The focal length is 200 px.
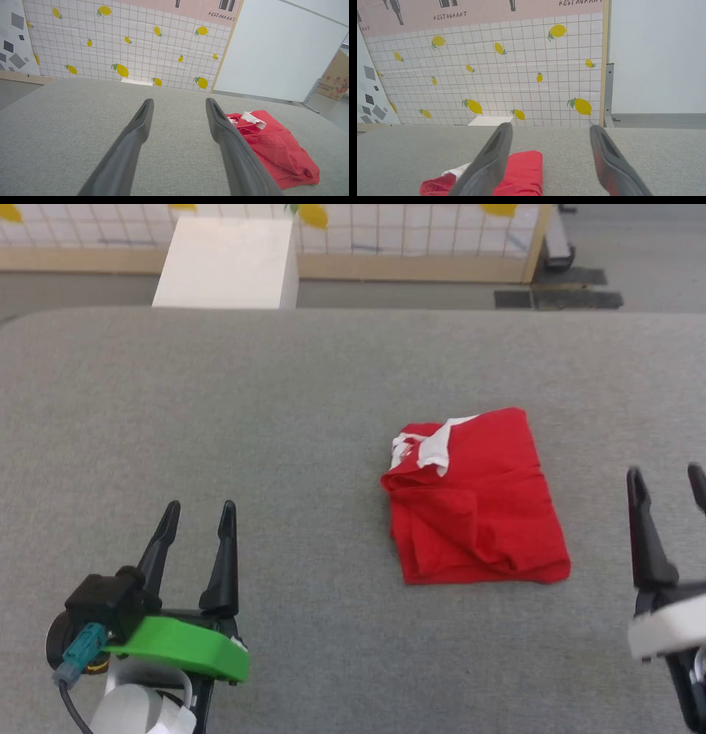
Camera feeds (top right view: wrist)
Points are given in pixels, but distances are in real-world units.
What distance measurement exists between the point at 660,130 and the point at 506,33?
2.381 feet

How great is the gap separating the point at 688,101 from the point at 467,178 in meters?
1.202

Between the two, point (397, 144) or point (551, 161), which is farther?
point (397, 144)

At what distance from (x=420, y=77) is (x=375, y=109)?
1.556ft

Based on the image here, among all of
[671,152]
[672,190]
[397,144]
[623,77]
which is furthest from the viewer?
[623,77]

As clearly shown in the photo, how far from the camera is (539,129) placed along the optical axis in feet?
1.560

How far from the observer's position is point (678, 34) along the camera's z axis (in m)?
0.854

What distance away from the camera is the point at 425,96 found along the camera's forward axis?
116.5cm

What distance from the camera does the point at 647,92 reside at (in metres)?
0.983

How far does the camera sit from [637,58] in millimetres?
935

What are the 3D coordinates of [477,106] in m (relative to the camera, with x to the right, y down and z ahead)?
(-0.289, 0.046, 1.098)

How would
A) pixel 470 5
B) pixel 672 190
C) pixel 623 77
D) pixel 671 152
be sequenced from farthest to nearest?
pixel 623 77
pixel 470 5
pixel 671 152
pixel 672 190

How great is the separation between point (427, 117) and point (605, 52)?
1.064 m

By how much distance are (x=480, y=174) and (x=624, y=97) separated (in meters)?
1.080

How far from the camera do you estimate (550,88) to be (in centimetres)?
94.8

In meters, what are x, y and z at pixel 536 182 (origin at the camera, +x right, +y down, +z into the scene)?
(0.008, 0.113, 0.257)

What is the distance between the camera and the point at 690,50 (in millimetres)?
863

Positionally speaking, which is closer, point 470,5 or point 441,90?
point 470,5

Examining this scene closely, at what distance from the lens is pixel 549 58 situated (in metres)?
0.900

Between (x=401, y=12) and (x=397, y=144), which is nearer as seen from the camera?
(x=397, y=144)

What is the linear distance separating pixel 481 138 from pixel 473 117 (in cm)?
70.3

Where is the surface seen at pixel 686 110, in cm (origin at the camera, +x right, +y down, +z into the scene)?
(80.4, 6.6, 96.7)

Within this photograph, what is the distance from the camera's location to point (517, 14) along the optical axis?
87.0 centimetres
